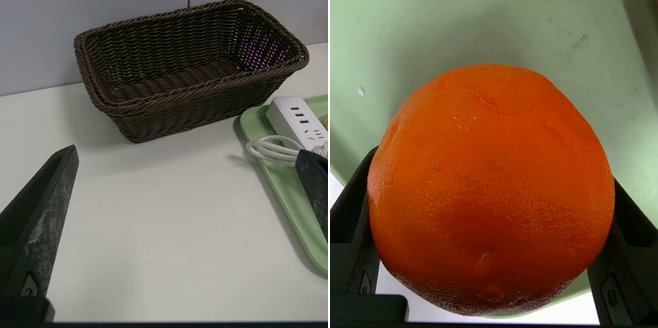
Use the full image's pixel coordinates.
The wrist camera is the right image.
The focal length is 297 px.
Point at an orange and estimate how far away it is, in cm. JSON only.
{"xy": [492, 190], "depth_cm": 6.6}
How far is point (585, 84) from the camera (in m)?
0.116
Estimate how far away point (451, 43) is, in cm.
11.4
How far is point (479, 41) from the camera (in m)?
0.113
